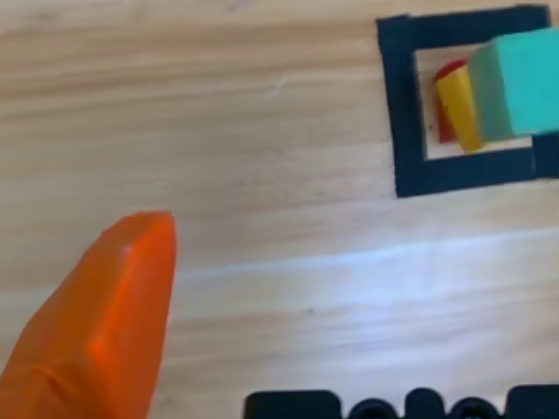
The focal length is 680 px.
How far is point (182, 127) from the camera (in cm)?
37.8
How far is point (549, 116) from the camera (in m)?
0.27
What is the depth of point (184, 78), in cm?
37.9
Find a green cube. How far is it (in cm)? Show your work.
Location: (535, 80)
Endpoints: (527, 33), (545, 132)
Size in the image = √((545 − 527)² + (132 − 33)²) = 101 px
Real size ≈ 4.0 cm
Depth = focal length × real size ÷ size in the image = 680 × 4.0 ÷ 101 = 26.9 cm
